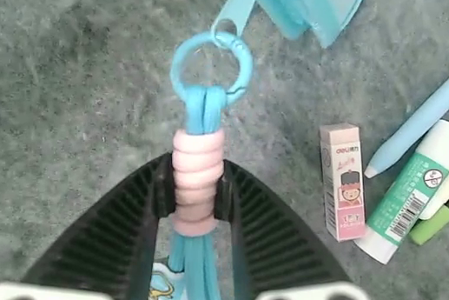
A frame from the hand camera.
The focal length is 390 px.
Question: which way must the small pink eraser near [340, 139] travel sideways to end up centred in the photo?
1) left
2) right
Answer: 1

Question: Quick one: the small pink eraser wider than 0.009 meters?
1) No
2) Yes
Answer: 2

